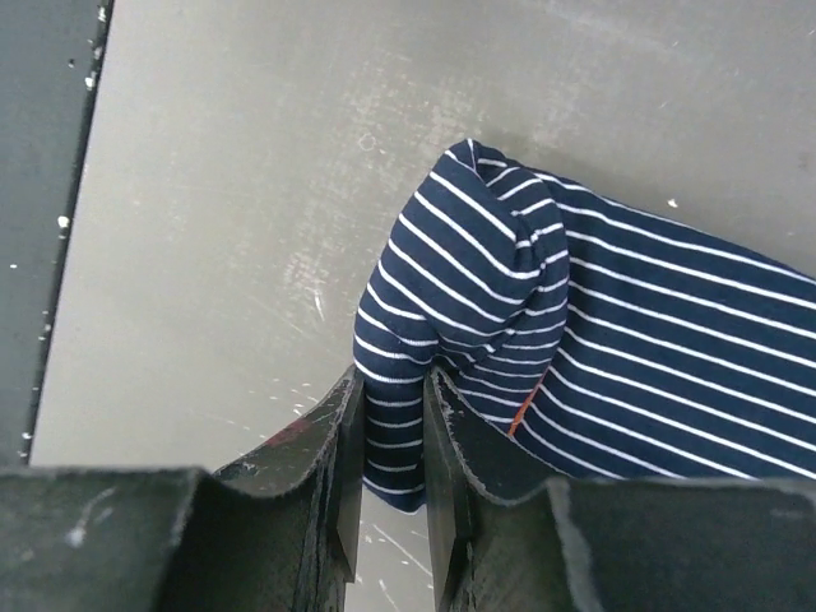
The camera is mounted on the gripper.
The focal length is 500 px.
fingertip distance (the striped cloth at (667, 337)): 76 millimeters
